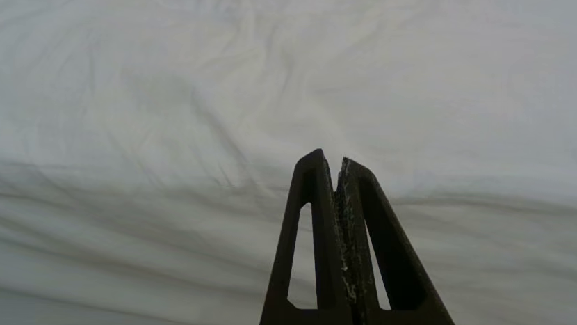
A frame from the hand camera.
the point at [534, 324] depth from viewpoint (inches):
15.0
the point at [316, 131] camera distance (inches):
12.4
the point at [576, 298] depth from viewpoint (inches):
14.4
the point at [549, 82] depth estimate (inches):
13.5
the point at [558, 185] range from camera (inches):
12.2
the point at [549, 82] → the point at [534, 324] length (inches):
8.2
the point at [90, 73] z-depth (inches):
13.2
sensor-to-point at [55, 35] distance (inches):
14.1
